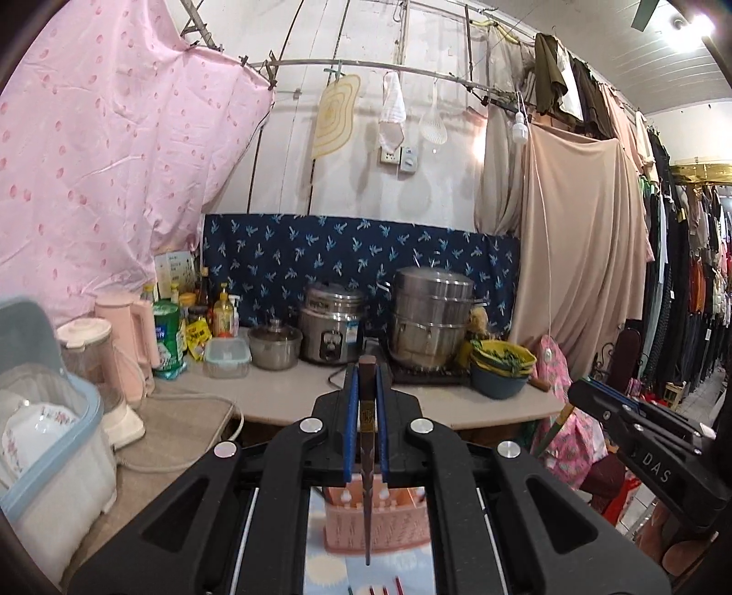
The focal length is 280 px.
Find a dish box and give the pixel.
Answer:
[50,440]

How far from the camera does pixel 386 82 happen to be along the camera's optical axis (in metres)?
0.942

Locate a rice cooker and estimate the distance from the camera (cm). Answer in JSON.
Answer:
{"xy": [331, 329], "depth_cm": 91.3}

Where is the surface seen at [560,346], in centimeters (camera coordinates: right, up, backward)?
(100.7, -25.8, -120.1)

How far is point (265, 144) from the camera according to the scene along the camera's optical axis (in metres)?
1.124

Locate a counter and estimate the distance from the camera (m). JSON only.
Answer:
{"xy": [293, 393], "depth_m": 0.749}

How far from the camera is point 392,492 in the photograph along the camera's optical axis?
1.177 feet

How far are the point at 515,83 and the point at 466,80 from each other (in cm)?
45.3

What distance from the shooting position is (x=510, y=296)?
116.3 centimetres

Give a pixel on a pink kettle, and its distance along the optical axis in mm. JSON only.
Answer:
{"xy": [131, 338], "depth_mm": 461}

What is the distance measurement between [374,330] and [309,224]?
1.788 ft

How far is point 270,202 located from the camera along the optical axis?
118.3 cm

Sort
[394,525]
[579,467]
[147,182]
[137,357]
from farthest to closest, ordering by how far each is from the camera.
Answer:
[579,467]
[147,182]
[137,357]
[394,525]

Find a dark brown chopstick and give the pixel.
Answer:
[367,457]

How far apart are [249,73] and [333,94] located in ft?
1.280

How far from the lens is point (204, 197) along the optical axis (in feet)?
3.129

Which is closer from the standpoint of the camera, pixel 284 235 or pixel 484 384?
pixel 484 384

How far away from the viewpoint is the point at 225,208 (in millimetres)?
1150

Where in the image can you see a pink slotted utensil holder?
(376, 527)

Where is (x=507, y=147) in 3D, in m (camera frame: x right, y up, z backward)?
(0.674, 0.716, -1.094)

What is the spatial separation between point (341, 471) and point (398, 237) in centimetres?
114.5

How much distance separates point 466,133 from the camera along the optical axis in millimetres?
1222

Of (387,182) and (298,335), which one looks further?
(387,182)
